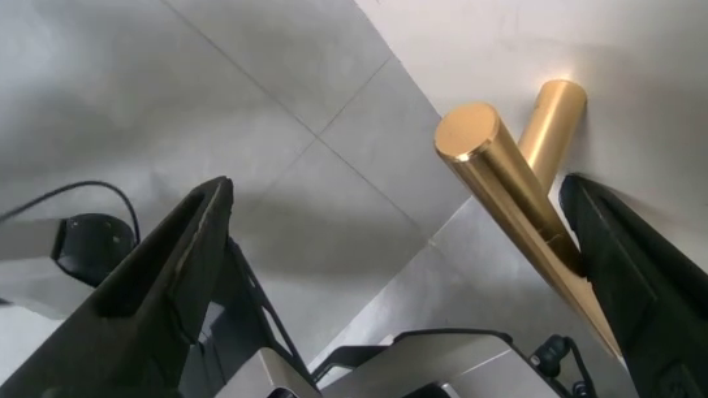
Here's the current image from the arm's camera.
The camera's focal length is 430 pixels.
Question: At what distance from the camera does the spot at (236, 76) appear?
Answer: around 524 mm

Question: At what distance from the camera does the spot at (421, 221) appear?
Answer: around 800 mm

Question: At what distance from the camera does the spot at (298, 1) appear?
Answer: around 496 mm

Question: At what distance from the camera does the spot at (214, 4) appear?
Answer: around 470 mm

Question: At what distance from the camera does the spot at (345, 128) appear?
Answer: around 622 mm

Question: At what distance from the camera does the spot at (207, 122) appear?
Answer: around 551 mm

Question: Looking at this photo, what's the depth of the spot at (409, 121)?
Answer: around 645 mm

